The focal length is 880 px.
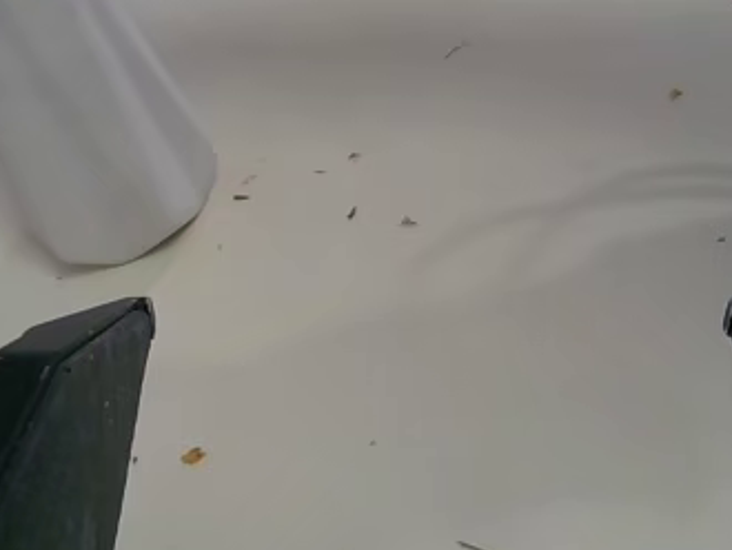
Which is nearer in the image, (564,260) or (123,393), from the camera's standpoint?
(123,393)

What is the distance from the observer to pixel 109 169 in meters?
0.305

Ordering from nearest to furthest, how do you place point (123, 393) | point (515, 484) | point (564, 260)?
point (123, 393), point (515, 484), point (564, 260)

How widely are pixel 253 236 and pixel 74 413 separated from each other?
0.824 ft

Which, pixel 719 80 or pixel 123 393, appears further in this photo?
pixel 719 80

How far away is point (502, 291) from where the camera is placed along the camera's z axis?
0.282m

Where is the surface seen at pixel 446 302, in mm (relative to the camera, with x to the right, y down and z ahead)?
(26, 9, 284)

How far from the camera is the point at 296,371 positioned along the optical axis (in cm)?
27.9

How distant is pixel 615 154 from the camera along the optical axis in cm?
31.5

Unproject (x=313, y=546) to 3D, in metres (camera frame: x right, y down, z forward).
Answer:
(-0.014, 0.073, 0.235)

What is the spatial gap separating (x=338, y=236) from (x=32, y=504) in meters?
0.251

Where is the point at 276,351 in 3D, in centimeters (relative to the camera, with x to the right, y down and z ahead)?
(-2.9, 2.5, 28.6)

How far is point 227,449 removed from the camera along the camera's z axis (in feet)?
0.864

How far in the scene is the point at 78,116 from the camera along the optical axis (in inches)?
11.46

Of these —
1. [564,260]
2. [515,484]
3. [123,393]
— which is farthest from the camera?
[564,260]

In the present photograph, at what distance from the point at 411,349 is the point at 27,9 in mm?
159

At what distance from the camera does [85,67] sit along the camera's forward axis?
28.5 centimetres

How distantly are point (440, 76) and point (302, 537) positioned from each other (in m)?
0.211

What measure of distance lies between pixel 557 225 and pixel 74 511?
24.0 centimetres

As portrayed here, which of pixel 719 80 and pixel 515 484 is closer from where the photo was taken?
pixel 515 484

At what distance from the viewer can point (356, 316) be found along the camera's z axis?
0.289 meters

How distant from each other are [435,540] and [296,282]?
0.364 feet

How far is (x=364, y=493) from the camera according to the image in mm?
243
